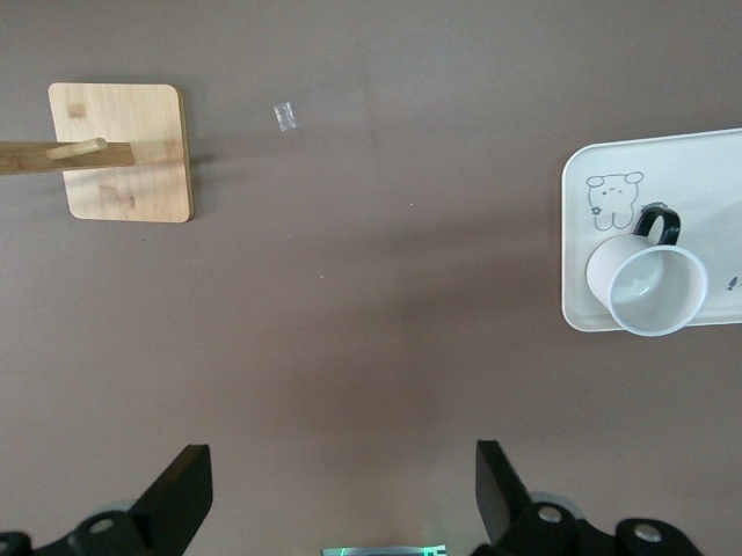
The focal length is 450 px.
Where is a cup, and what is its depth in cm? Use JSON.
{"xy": [653, 286], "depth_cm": 52.5}
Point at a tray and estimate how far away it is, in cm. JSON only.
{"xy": [684, 173], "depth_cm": 48.5}
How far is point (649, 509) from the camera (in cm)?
61.3
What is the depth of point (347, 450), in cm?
64.1
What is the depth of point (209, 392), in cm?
63.9
